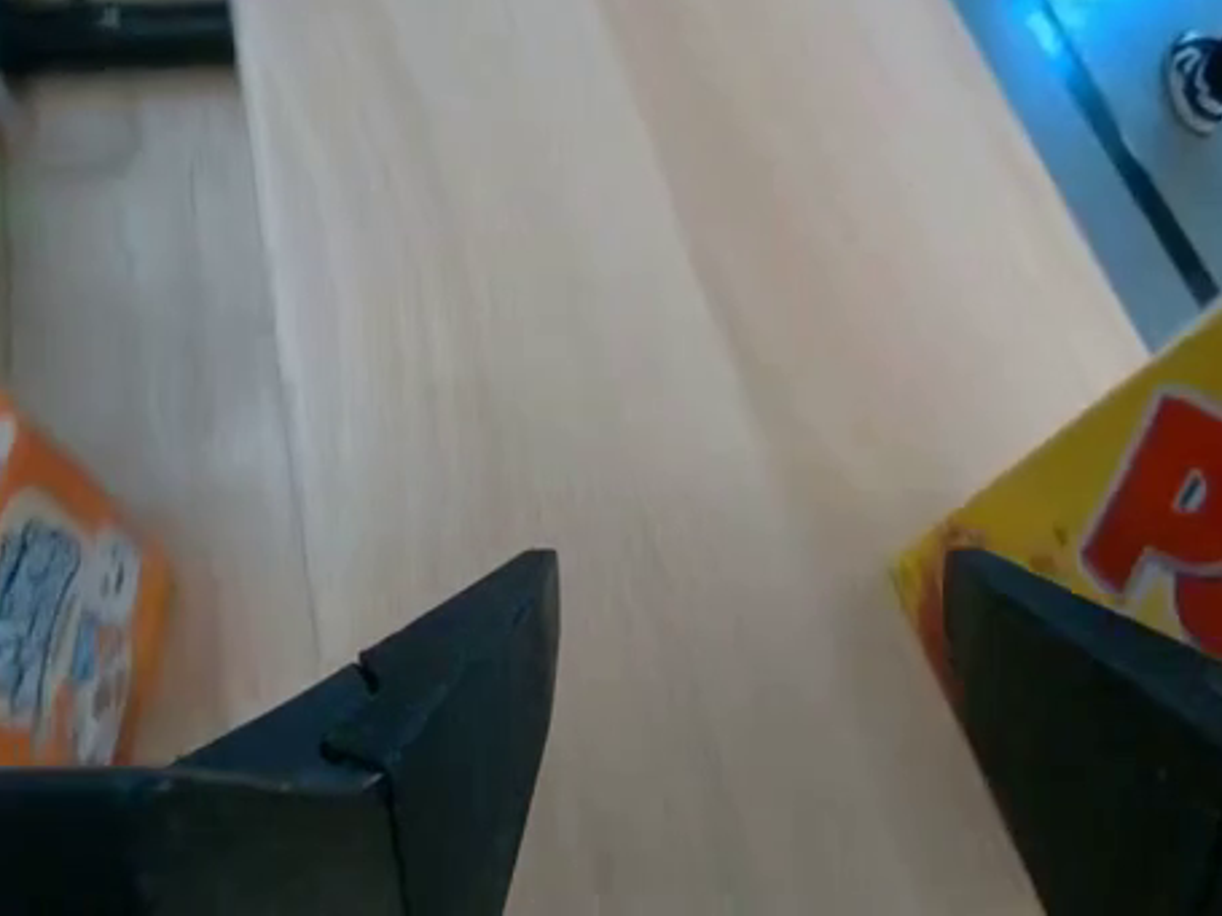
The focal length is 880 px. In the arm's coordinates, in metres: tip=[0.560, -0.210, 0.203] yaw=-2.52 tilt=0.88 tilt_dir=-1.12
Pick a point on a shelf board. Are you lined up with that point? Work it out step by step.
Shelf board: at (691, 269)
Going straight down, the gripper lands at: (680, 683)
Offset right in the picture ~ 0.001 m
Offset up in the picture ~ 0.091 m
Picture right, in the arm's axes = (cos(yaw), sin(yaw)) = (cos(-2.52), sin(-2.52)) = (-0.813, -0.582)
Picture up, in the arm's axes = (-sin(yaw), cos(yaw)) = (0.582, -0.813)
Move = offset right * picture right + offset up * picture up = 0.001 * (-0.813, -0.582) + 0.091 * (0.582, -0.813) = (0.052, -0.075) m
New position = tip + move = (0.560, -0.210) + (0.052, -0.075) = (0.612, -0.285) m
Length of the move = sqrt(0.052**2 + (-0.075)**2) = 0.091 m
Lined up (within 0.02 m)? 0.091 >= 0.02, so no
